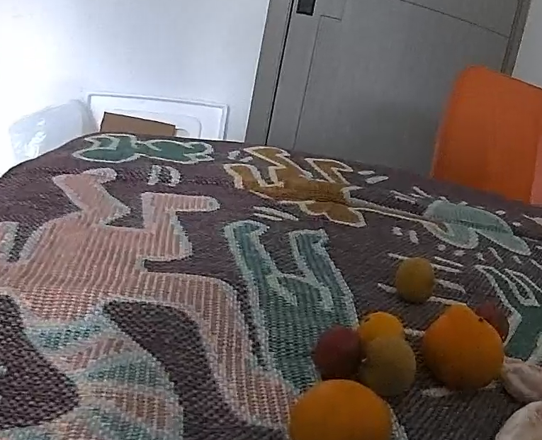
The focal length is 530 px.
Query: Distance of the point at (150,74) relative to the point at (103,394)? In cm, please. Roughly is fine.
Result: They're about 161 centimeters apart.
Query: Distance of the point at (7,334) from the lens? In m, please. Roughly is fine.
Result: It's about 0.22 meters away.
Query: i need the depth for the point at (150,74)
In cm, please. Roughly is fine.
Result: Depth: 167 centimeters.
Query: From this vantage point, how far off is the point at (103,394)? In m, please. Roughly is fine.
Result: 0.19 meters, roughly.
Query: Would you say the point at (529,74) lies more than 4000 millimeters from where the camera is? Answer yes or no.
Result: No.
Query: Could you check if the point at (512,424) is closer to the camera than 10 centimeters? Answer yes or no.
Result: No.
